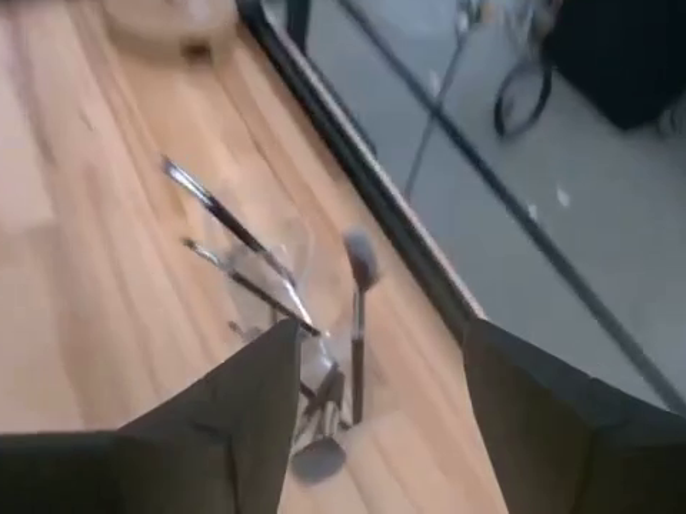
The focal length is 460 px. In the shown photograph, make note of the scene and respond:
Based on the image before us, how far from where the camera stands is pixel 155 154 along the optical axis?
0.427 metres

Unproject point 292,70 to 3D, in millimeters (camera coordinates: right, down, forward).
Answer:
(-55, -202, 501)

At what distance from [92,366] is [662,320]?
175.8 cm

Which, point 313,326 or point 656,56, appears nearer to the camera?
point 313,326

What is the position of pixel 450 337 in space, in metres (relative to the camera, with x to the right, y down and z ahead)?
(0.092, 0.069, 0.393)

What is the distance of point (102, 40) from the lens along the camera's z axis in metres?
0.490

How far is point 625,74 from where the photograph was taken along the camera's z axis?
1.897 m

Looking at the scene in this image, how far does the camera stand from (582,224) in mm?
1693

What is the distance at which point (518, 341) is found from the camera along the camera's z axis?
9.2cm

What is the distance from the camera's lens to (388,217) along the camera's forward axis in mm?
427

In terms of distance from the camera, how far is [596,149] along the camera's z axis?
193.7 centimetres

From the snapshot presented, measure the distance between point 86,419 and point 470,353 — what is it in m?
0.298

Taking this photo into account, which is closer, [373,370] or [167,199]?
[373,370]

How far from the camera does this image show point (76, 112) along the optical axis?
0.434m

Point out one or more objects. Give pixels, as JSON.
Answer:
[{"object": "brushes", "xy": [239, 236]}]

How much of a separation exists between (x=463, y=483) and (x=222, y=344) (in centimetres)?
20.5

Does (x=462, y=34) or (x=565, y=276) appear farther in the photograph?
(x=462, y=34)

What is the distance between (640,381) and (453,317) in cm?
136.0
